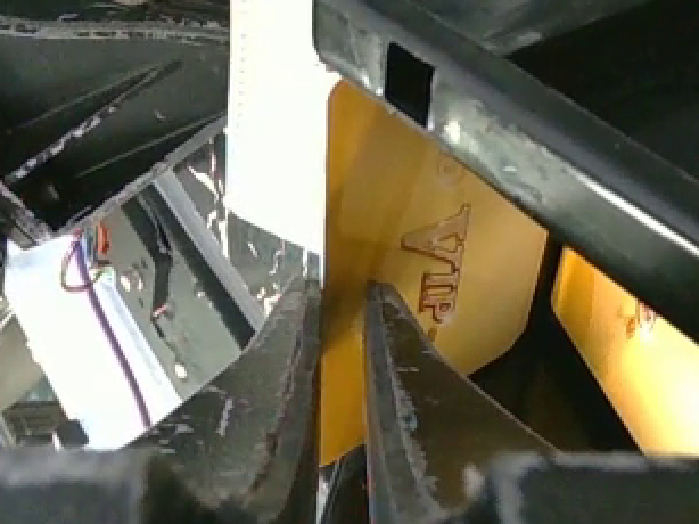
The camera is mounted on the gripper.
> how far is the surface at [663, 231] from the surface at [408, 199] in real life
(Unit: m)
about 0.072 metres
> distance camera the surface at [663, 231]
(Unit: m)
about 0.066 metres
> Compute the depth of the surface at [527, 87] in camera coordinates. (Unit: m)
about 0.076 metres
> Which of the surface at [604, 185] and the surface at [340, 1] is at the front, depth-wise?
the surface at [604, 185]
